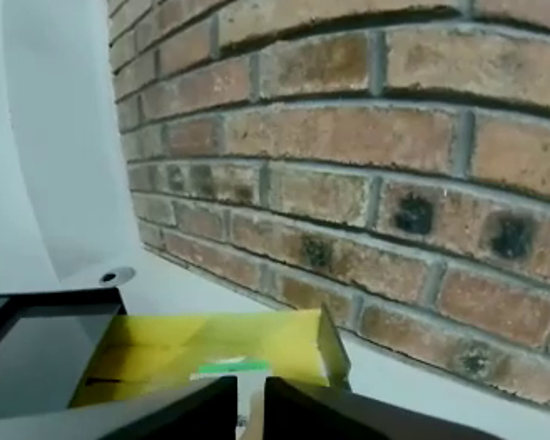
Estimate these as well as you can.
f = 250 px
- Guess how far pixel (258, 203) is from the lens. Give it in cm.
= 29.5
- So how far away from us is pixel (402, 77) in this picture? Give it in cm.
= 17.7
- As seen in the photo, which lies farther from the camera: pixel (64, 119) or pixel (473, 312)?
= pixel (64, 119)
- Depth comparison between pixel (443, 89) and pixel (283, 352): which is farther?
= pixel (283, 352)
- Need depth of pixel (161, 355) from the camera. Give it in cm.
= 22.7
